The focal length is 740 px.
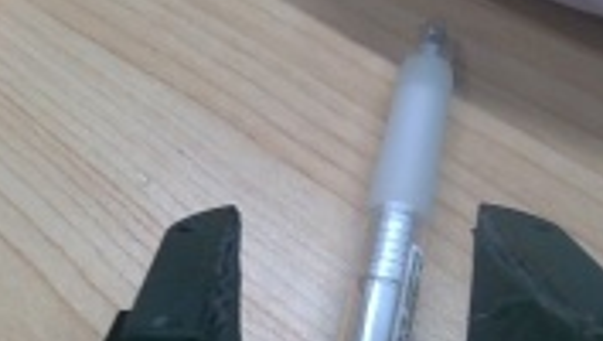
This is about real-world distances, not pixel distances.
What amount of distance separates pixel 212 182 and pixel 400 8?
0.064m

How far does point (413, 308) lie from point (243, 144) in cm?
5.0

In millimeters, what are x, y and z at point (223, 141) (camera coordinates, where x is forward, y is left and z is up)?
(152, 16, 6)

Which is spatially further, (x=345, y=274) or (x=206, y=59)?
(x=206, y=59)

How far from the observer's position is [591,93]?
0.155 metres

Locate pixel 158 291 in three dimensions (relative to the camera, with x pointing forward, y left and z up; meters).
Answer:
(0.077, 0.015, -0.013)

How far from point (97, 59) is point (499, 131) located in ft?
0.297

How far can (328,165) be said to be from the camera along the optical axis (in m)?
0.147

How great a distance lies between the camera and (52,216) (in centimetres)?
14.2

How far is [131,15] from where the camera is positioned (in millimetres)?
180

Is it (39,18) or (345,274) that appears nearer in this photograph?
(345,274)

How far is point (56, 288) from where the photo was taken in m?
0.132

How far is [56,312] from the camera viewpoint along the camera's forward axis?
129 millimetres

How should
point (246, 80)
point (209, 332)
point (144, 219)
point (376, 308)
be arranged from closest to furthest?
1. point (209, 332)
2. point (376, 308)
3. point (144, 219)
4. point (246, 80)

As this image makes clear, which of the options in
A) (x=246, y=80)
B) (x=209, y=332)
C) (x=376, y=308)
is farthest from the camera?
(x=246, y=80)

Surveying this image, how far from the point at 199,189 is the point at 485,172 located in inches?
2.19

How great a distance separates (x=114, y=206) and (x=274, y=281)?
0.119 feet

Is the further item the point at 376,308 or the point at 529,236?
the point at 376,308

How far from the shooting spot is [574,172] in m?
0.142

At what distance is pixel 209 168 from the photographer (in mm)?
148

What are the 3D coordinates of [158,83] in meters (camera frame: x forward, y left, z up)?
(0.164, 0.031, 0.019)

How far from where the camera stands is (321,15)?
17.6 cm

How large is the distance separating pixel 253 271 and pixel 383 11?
7.5 centimetres
